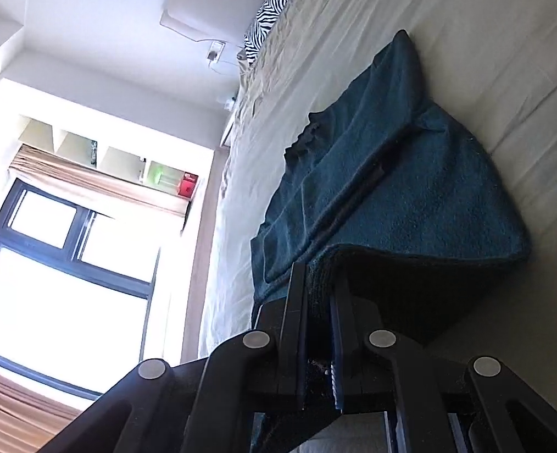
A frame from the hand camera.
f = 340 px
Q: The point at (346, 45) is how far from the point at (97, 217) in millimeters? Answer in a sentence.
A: The point at (97, 217) and the point at (346, 45) sit about 3095 mm from each other.
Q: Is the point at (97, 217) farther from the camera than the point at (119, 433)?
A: Yes.
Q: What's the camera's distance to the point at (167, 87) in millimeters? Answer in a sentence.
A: The camera's distance to the point at (167, 87) comes out to 2606 mm.
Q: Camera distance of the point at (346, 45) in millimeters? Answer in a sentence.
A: The z-distance from the camera to the point at (346, 45) is 585 mm.
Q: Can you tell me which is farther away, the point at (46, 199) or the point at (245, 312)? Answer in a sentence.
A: Of the pair the point at (46, 199) and the point at (245, 312), the one farther out is the point at (46, 199).
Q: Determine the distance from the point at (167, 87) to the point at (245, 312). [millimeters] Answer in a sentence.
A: The estimated distance from the point at (245, 312) to the point at (167, 87) is 2466 mm.
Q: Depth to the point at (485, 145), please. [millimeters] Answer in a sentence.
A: In this image, the depth of the point at (485, 145) is roughly 235 mm.
